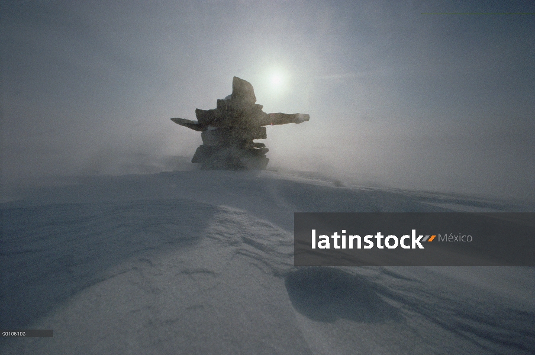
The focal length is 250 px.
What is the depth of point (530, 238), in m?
1.58
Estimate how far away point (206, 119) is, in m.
3.55
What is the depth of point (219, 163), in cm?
343.2
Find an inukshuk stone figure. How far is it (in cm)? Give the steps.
Pixel: (235, 131)
Edge pixels: (191, 160), (305, 114)
Size in pixels = sqrt((305 - 191)^2 + (160 - 114)^2) = 123 px
Physical size ≈ 174.0 cm
Distance from the camera = focal length * physical size / size in pixels = 250 * 174.0 / 123 = 353.7 cm
